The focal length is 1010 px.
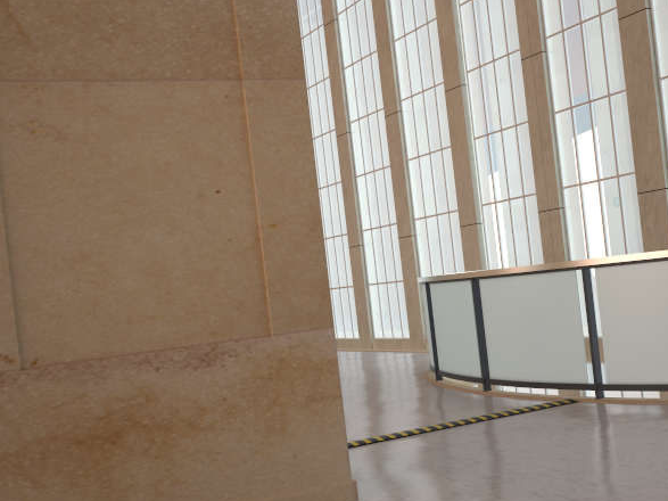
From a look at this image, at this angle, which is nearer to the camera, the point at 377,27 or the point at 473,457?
the point at 473,457

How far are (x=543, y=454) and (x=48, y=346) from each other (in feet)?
15.0

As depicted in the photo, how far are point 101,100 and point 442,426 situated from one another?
5800 mm

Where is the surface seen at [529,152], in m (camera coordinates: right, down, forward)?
(4.55, -2.29, 23.26)

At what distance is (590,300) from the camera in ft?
40.4

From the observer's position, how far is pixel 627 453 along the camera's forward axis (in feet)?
28.9

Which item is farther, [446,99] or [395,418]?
[446,99]

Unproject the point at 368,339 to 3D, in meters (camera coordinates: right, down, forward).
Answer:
(1.07, 2.78, 31.23)

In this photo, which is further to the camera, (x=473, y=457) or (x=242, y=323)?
(x=473, y=457)

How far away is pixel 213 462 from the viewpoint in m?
7.84

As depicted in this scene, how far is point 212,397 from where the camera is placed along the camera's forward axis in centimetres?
788

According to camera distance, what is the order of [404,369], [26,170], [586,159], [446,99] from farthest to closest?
[446,99] → [586,159] → [404,369] → [26,170]

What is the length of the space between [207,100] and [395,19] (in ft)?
69.2

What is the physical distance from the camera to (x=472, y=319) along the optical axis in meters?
14.7

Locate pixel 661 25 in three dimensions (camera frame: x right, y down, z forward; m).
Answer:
(6.30, -4.32, 19.17)

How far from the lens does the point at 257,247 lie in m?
8.17

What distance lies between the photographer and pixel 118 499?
7.51 m

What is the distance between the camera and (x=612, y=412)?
1122 cm

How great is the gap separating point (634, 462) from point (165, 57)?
510 centimetres

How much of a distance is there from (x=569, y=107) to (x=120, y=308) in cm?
1605

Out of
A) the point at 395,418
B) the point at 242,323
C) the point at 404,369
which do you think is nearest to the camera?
the point at 242,323

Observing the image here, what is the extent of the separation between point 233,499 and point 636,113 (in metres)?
14.5

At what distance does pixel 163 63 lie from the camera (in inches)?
313
